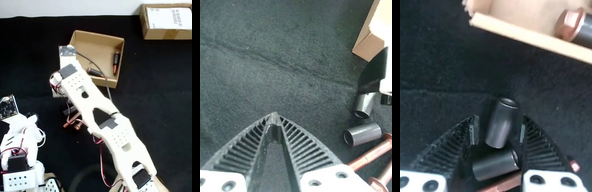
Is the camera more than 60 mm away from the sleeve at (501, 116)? yep
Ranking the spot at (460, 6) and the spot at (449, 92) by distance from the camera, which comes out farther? the spot at (449, 92)
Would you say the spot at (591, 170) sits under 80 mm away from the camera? nope
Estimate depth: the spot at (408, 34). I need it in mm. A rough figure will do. 142 mm
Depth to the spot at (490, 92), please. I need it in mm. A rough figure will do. 149 mm
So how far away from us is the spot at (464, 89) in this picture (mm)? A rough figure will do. 150 mm
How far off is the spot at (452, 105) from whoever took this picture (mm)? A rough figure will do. 156 mm
